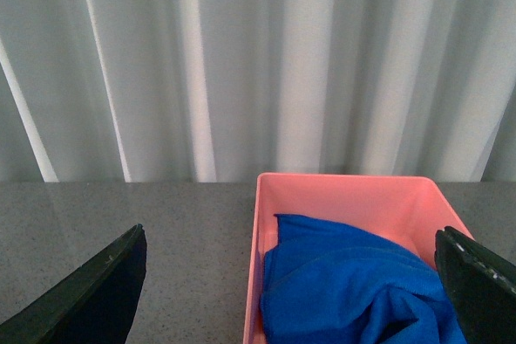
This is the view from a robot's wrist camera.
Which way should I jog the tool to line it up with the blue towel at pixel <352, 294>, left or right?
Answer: right
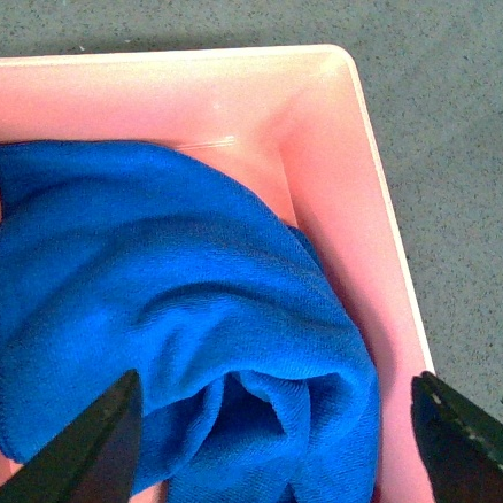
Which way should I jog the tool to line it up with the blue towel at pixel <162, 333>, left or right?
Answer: left
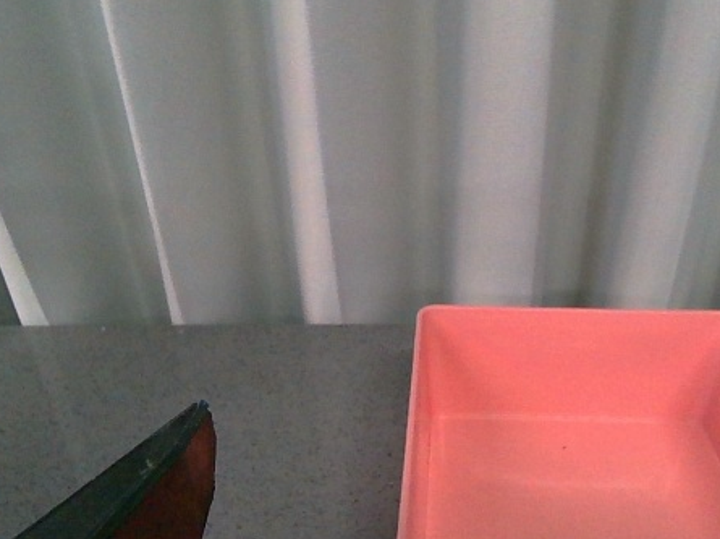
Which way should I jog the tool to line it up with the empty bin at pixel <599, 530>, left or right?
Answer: right
